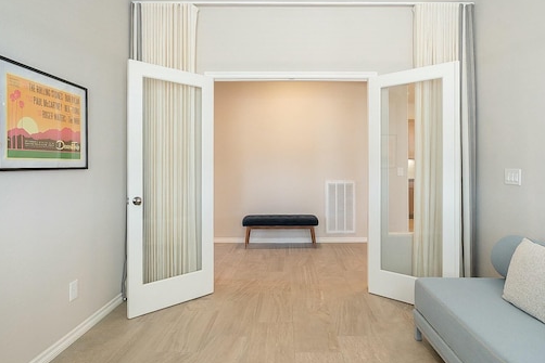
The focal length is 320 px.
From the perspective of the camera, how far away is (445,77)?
2622 mm

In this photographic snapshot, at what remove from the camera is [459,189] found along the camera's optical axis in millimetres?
2702

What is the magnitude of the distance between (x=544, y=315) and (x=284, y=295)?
2.09m

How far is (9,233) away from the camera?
6.30 feet

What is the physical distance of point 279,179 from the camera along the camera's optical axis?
5340 millimetres

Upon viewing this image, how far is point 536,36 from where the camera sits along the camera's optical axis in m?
2.16

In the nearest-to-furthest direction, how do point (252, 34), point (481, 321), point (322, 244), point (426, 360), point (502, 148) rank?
point (481, 321) → point (426, 360) → point (502, 148) → point (252, 34) → point (322, 244)

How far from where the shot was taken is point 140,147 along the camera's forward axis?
277cm

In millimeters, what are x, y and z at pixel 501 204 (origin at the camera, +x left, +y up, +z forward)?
(-1965, -196, 2586)

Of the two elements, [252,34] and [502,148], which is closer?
[502,148]

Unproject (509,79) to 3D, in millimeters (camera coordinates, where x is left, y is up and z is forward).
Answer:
(-1975, 848, 2446)

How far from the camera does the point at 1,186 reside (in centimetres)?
186

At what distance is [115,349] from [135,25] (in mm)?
2730

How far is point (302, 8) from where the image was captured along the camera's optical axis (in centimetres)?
307

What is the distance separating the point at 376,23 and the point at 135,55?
2.35 m

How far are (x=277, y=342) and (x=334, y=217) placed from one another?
3129mm

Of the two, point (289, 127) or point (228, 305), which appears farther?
point (289, 127)

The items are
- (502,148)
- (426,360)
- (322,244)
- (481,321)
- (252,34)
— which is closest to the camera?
(481,321)

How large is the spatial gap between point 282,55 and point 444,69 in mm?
1509

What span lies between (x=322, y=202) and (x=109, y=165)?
3338 millimetres

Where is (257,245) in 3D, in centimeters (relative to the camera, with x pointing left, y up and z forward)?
(21, -101, 518)

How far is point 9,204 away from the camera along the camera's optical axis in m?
1.91

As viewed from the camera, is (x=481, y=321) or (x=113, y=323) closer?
(x=481, y=321)
